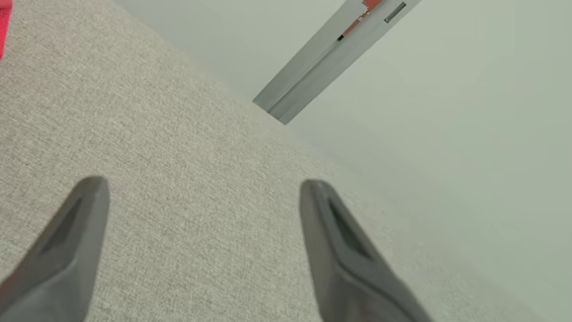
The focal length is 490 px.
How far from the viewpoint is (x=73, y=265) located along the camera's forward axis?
7.4cm

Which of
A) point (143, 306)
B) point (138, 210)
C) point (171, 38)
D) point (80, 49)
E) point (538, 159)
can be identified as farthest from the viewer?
point (538, 159)

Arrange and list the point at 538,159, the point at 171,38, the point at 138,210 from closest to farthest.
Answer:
the point at 138,210
the point at 171,38
the point at 538,159

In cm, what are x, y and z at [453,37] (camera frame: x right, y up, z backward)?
(24.2, 18.3, -76.7)

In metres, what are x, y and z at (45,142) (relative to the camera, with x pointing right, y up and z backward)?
(-0.125, 0.010, -0.234)

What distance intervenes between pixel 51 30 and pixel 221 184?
0.156 m

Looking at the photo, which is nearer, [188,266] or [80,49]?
[188,266]

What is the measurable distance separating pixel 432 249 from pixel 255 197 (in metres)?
0.274

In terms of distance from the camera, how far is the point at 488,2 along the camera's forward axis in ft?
2.426

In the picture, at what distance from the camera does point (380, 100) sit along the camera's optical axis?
0.820 m

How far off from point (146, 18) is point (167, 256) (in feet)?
1.853

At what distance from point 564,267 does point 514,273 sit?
0.091m

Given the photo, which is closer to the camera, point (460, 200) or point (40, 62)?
point (40, 62)

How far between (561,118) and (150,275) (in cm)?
80.8

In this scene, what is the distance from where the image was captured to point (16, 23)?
280 mm

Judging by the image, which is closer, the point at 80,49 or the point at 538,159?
the point at 80,49

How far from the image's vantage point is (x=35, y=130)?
234mm

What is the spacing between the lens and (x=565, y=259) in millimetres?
1035

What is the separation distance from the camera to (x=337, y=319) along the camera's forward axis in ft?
0.282

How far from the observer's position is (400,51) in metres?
0.774

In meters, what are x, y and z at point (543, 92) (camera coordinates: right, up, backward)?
(0.391, 0.106, -0.826)

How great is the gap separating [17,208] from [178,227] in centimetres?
9.2

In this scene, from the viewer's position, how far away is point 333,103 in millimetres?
820
